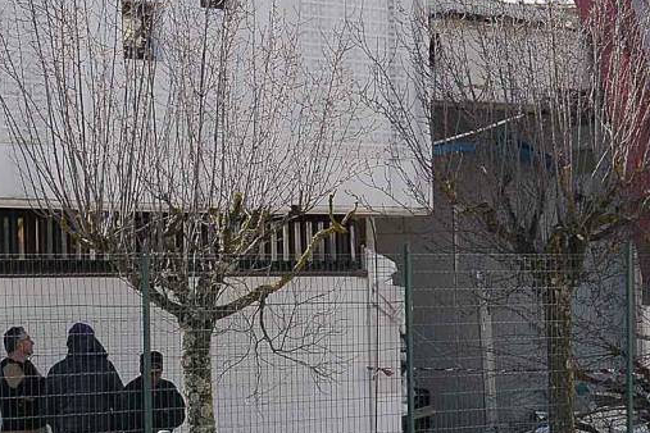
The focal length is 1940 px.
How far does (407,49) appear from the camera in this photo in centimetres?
1903

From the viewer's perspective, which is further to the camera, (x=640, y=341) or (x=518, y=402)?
(x=640, y=341)

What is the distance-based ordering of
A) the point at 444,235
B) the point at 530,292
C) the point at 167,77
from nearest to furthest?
the point at 530,292 < the point at 167,77 < the point at 444,235

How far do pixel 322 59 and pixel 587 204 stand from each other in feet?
16.7

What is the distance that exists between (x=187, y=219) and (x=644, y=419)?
4.37 meters

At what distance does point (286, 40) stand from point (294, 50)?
118cm

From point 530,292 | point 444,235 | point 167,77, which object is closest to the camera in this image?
point 530,292

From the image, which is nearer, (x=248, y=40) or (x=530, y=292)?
(x=530, y=292)

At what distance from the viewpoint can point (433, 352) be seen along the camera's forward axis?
57.5 ft

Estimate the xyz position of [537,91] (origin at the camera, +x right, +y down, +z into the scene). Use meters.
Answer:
(1.76, -1.03, 15.92)

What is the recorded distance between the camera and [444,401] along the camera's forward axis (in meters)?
17.1

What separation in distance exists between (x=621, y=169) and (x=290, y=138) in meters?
3.72

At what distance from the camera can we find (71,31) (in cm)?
1559

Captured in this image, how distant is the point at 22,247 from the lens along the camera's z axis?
18.3 meters

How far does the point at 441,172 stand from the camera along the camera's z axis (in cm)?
1695

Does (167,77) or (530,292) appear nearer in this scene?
(530,292)

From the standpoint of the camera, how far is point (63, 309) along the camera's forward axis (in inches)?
688

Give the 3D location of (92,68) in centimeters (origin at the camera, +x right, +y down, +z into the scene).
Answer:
(-186, -119, 1563)

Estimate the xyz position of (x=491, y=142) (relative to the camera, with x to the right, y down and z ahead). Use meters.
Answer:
(1.39, -0.62, 16.17)

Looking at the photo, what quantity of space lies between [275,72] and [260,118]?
8.34ft

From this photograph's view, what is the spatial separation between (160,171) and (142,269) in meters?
2.82

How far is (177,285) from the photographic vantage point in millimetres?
13088

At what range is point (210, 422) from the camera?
12.8 m
